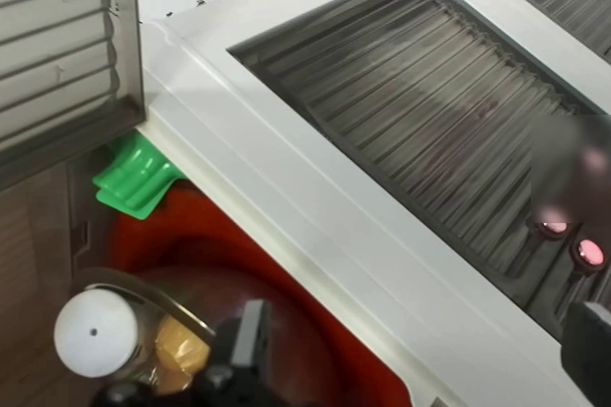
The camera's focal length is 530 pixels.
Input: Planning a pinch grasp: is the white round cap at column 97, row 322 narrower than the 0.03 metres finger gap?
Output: no
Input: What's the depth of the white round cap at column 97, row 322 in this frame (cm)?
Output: 28 centimetres
